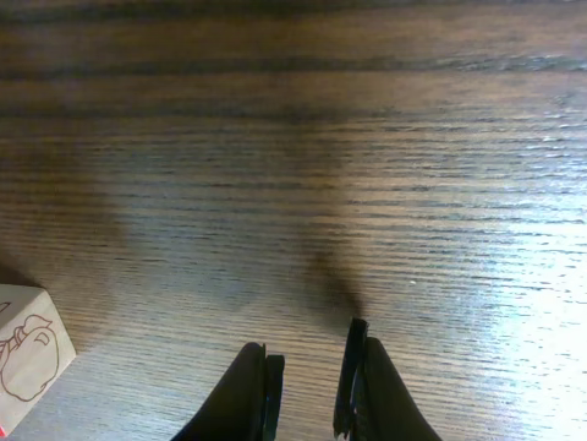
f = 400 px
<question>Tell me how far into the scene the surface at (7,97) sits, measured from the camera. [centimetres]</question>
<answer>9.1 centimeters</answer>
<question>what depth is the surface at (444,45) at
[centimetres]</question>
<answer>6.9 centimeters</answer>
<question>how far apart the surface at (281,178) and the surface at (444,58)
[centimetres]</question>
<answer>3.9 centimeters</answer>
